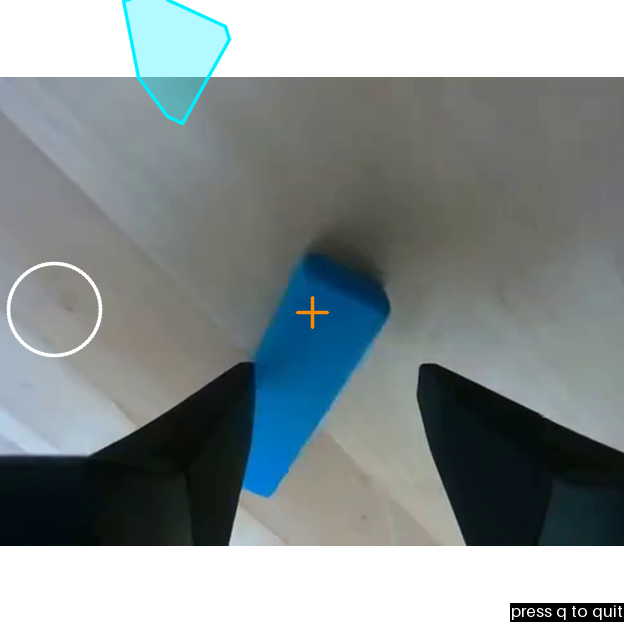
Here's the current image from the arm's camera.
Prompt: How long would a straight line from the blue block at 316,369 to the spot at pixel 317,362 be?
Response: 0.002 meters

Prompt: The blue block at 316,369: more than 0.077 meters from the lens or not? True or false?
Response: True

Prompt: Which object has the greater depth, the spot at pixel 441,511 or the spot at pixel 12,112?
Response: The spot at pixel 441,511

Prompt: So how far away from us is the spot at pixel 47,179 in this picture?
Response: 0.105 meters

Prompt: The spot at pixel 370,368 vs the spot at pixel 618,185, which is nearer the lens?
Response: The spot at pixel 618,185

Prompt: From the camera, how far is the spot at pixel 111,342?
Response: 0.126 meters

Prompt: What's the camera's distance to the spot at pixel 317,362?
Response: 0.111 meters

